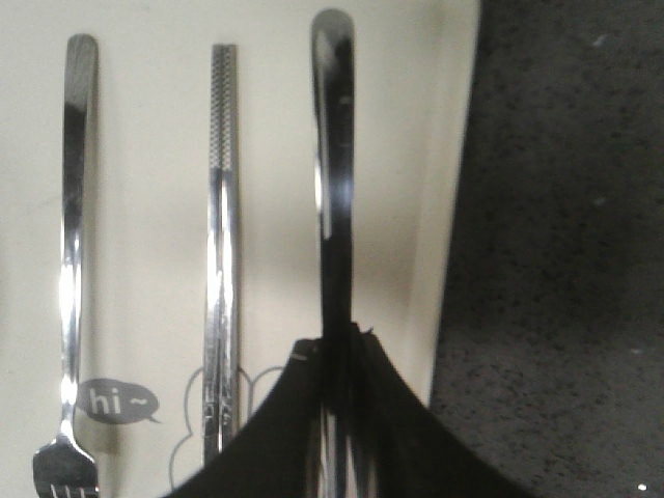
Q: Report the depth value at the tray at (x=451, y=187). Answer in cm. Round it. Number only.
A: 17
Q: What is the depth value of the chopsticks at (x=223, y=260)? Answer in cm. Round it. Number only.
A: 18
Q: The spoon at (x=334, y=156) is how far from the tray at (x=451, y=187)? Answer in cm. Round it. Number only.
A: 7
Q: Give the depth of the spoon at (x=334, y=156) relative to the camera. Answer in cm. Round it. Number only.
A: 11
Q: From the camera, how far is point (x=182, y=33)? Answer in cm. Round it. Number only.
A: 17
